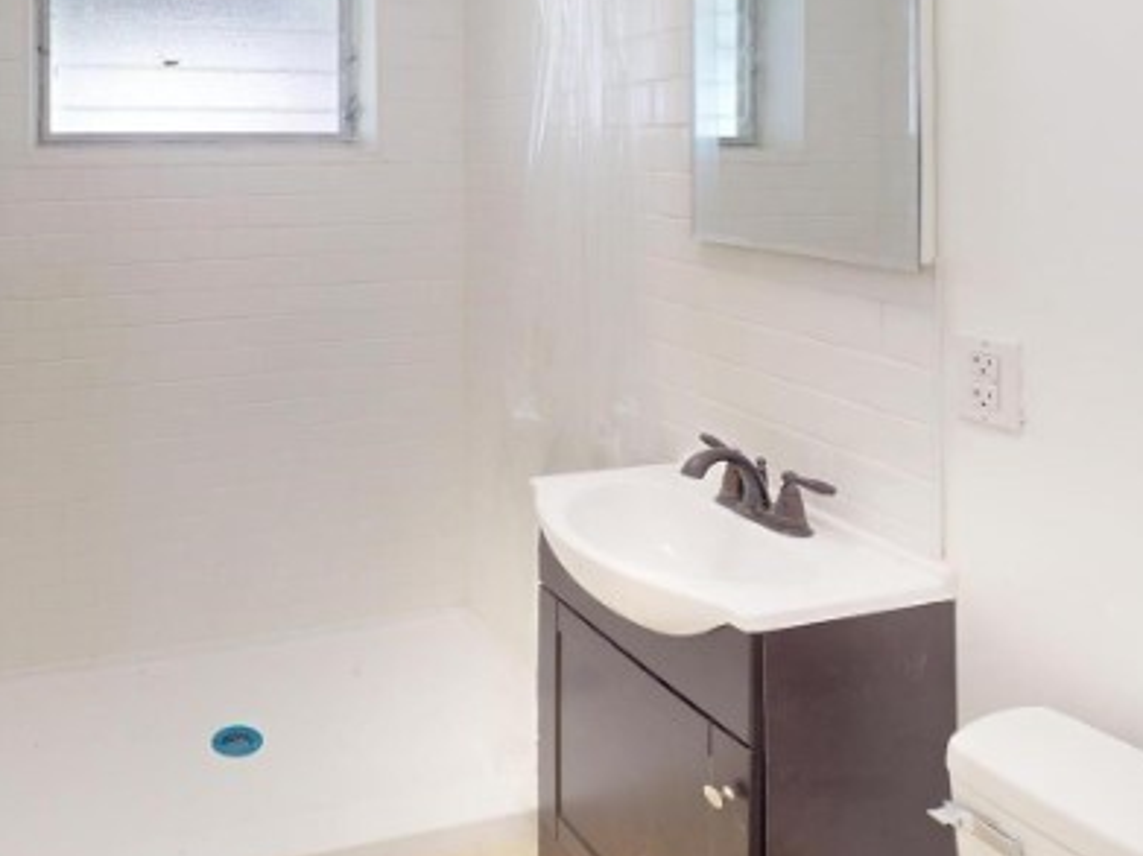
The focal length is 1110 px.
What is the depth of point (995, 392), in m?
1.467
